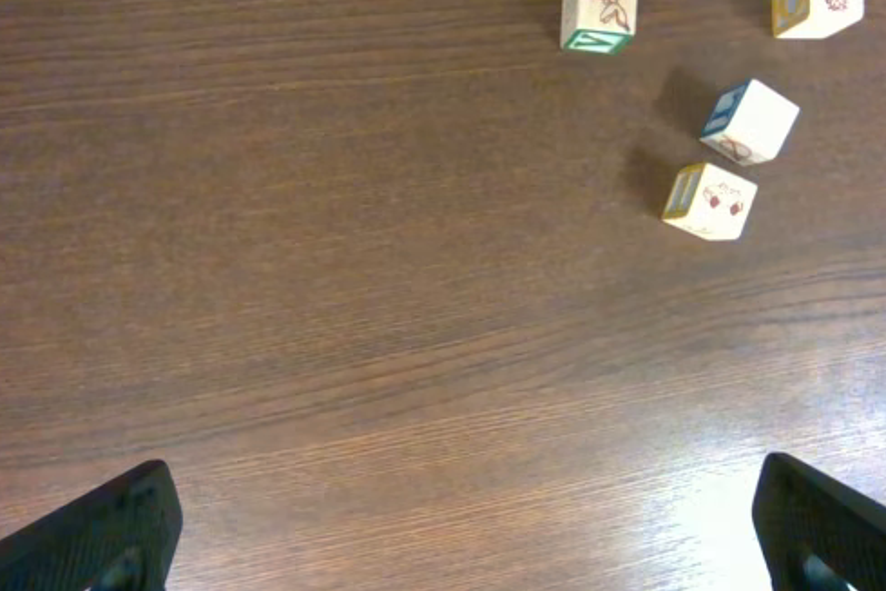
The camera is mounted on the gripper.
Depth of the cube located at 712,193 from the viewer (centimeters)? 29.5 cm
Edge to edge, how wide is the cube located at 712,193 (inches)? 1.5 in
